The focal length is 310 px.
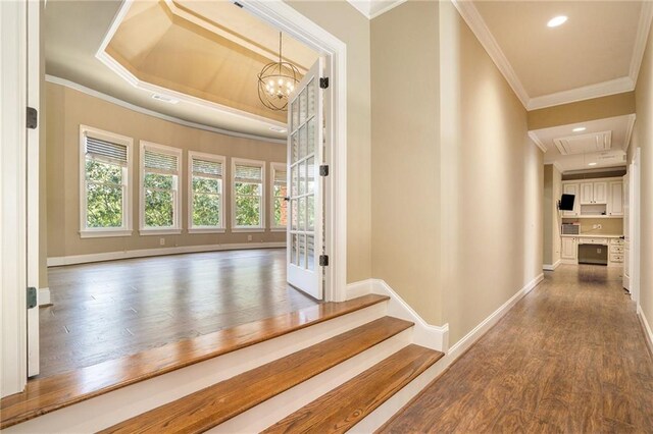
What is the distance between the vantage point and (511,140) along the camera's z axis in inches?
165

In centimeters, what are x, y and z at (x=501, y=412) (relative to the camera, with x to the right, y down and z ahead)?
(109, 122, 190)

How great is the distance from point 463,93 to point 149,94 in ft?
17.6

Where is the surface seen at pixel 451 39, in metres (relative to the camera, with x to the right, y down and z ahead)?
(1.04, -1.49, 2.55)

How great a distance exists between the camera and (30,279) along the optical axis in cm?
128

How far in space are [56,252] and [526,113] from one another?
8.02 m

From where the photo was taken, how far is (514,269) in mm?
4297

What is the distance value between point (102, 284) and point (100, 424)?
2823 mm

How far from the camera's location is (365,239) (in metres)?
2.84

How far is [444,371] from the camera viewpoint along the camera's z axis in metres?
2.39

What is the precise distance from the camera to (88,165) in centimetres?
541

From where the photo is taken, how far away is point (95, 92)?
17.8 ft

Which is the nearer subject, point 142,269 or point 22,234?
point 22,234

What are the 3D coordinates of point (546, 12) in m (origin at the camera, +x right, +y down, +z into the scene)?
(2.06, -1.92, 2.86)

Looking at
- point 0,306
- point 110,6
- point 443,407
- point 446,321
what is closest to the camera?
point 0,306

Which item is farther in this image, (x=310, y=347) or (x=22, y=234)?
(x=310, y=347)

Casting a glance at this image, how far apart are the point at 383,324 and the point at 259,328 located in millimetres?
1066

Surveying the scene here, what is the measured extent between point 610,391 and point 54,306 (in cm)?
434

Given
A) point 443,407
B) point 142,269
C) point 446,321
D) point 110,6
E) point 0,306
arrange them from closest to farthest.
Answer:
point 0,306
point 443,407
point 446,321
point 110,6
point 142,269

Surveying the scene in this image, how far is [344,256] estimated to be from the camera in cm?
263

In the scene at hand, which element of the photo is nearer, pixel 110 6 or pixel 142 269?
pixel 110 6

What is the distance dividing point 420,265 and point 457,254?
386 millimetres

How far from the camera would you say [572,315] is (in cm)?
381
